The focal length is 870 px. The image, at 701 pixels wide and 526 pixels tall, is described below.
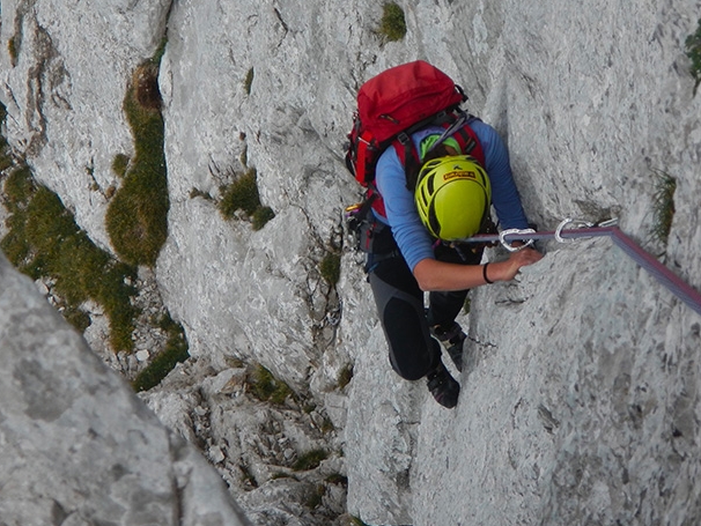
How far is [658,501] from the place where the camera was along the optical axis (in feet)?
20.0

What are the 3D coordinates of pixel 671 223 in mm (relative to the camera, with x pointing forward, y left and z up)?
(6409, -2384, 292)

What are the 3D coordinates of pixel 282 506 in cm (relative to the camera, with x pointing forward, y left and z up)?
(1576, 120, -434)

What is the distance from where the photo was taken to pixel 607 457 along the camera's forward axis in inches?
257

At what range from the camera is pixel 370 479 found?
516 inches

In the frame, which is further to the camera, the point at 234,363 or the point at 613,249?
the point at 234,363

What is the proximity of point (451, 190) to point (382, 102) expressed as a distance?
122cm

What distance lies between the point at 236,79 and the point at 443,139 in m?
10.9

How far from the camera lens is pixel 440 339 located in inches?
412

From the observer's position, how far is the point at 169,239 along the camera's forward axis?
2261 centimetres

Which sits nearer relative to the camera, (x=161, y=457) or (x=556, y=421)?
(x=161, y=457)

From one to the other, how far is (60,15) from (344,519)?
1569 centimetres

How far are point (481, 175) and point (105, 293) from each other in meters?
17.9

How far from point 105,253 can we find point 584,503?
66.1 feet

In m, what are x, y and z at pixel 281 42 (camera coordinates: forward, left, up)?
(16.55, 1.32, 4.25)

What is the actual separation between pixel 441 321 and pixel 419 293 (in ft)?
1.66

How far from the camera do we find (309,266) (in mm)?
17322

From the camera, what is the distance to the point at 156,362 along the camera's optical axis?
23059 millimetres

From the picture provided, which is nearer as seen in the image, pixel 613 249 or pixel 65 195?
pixel 613 249

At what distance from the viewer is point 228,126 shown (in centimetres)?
1893

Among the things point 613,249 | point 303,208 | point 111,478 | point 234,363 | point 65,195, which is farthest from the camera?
point 65,195

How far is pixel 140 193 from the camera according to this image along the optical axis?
22.5 metres

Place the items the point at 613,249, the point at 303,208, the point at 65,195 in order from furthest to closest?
the point at 65,195 → the point at 303,208 → the point at 613,249
